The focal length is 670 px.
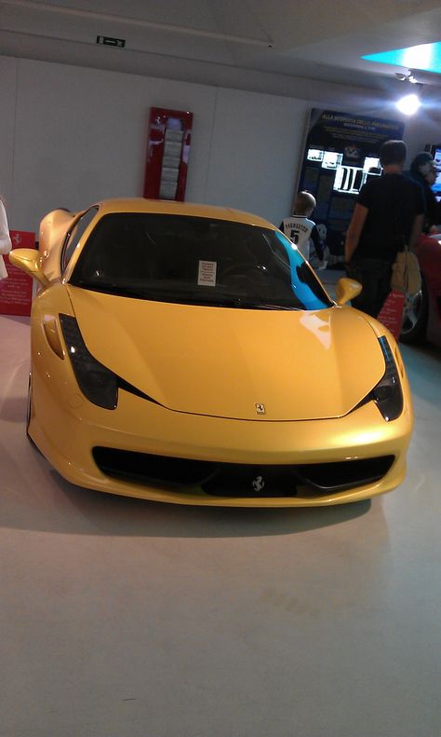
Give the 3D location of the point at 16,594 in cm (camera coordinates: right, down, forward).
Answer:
(-61, 68, 202)

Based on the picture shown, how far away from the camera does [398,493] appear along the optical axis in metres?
3.07

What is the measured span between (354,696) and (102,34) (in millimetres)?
7552

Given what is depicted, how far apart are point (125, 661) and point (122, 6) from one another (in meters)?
7.25

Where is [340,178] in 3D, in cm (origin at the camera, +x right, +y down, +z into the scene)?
(162, -255, 902)

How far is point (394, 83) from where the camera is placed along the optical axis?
8.53 metres

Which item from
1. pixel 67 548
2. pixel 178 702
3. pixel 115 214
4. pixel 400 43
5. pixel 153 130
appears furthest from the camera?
pixel 153 130

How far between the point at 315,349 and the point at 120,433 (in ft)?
3.21

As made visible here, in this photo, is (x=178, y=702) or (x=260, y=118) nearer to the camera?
(x=178, y=702)

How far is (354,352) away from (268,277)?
2.46 ft

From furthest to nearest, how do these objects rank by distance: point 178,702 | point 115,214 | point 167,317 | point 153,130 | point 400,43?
point 153,130
point 400,43
point 115,214
point 167,317
point 178,702

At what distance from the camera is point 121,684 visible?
1727 mm

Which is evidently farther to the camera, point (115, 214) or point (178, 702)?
point (115, 214)

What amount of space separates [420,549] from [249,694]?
1.11 meters

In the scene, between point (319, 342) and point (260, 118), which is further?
point (260, 118)

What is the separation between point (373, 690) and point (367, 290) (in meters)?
3.30

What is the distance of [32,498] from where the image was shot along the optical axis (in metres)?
2.60

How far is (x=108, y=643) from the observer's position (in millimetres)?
1868

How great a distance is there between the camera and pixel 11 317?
17.8 ft

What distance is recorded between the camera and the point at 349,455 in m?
2.45

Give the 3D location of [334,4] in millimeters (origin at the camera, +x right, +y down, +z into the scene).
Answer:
(883, -2818, 5207)

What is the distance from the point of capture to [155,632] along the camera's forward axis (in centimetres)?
194

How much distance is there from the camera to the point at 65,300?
2873mm
